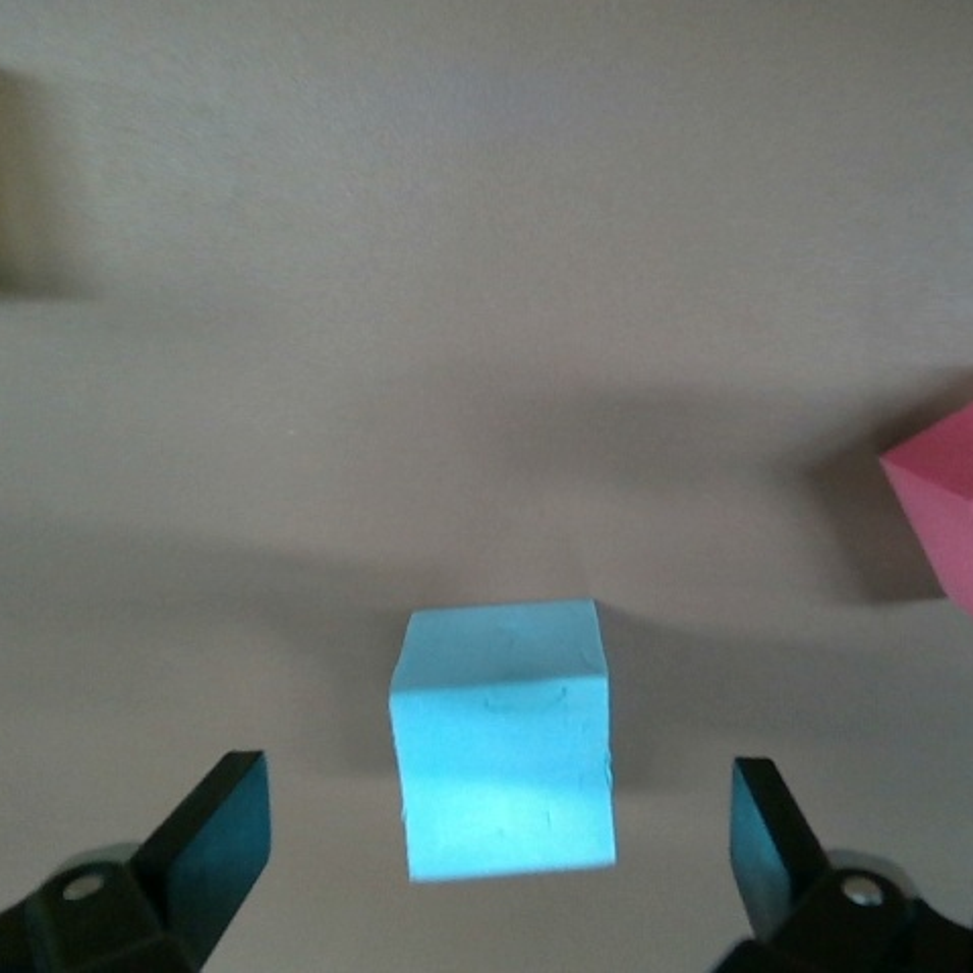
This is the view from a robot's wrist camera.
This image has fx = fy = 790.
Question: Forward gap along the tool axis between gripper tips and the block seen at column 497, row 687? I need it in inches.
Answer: approx. 2.0 inches

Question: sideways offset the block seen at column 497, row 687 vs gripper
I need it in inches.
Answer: left: 0.2 inches

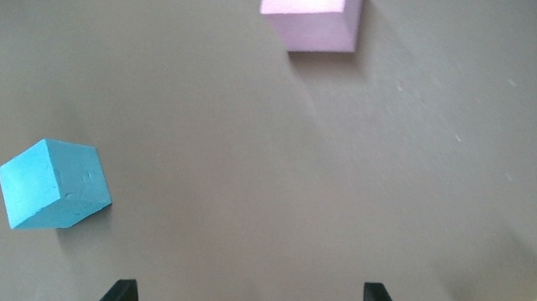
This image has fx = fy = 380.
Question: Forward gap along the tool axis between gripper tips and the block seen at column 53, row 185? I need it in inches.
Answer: approx. 6.2 inches

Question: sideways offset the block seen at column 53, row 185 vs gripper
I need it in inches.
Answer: left: 6.9 inches

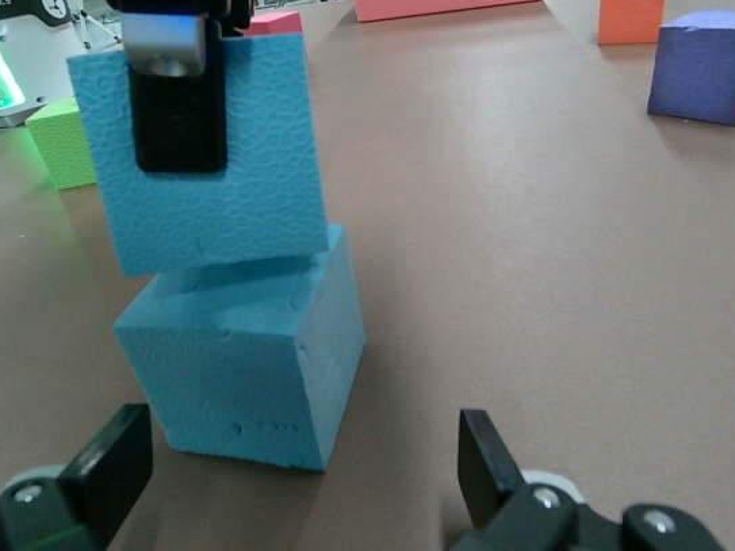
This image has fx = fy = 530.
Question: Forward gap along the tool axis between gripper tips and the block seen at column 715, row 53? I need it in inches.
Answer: approx. 7.3 inches

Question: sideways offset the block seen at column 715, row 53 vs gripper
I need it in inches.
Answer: right: 9.9 inches

